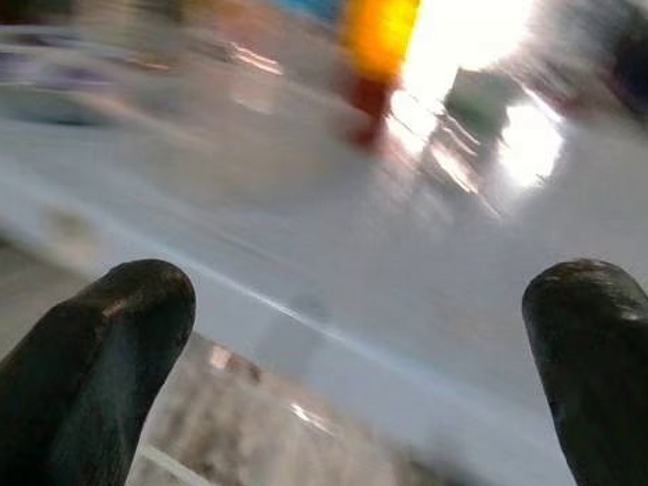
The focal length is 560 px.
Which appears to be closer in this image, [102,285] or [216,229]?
[102,285]

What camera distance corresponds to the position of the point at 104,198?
0.31 m

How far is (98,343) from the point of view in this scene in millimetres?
68

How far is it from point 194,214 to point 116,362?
0.815ft

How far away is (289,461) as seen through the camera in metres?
0.97

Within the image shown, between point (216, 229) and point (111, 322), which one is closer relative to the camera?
point (111, 322)

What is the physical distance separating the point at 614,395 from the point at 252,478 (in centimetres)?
95.0

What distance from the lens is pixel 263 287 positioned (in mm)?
264

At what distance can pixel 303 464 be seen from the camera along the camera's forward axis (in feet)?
3.17

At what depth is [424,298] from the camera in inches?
10.94

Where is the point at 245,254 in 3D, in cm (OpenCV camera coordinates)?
(-4.1, 0.6, 28.7)

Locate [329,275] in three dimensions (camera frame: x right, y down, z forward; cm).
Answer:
(0.2, 1.6, 28.2)

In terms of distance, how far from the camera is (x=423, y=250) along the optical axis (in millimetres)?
322

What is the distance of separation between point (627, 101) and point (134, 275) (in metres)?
0.98

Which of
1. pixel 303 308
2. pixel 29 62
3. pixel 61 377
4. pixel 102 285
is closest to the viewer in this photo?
pixel 61 377

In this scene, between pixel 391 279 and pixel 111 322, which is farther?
pixel 391 279

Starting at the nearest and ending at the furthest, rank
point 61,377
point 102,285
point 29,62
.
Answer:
point 61,377 → point 102,285 → point 29,62

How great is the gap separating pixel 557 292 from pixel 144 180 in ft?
0.96

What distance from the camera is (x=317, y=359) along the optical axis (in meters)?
0.25

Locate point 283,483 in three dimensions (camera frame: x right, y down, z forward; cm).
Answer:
(-6.9, 40.9, 93.3)

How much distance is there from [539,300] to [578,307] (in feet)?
0.04

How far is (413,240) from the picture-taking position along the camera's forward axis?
33.0cm
